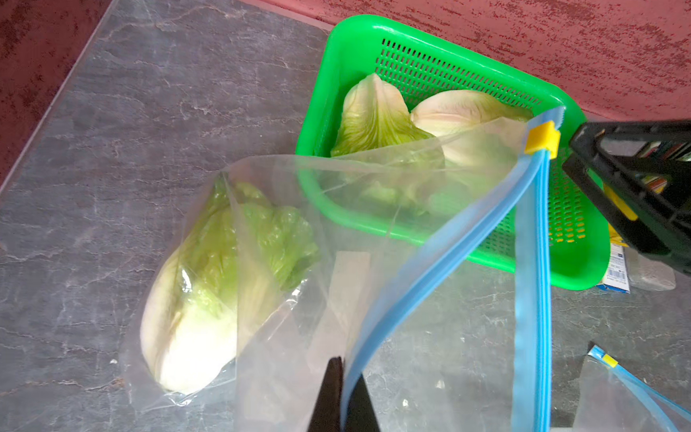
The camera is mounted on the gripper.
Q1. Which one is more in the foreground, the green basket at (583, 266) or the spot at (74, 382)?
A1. spot at (74, 382)

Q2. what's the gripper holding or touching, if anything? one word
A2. bag

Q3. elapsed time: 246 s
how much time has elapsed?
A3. 246 seconds have elapsed.

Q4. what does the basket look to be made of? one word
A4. plastic

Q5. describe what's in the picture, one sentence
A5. A clear zip bag with a blue seal is in front of the camera, with a leafy vegetable inside a clear bag at left and more in a green basket on a grey surface.

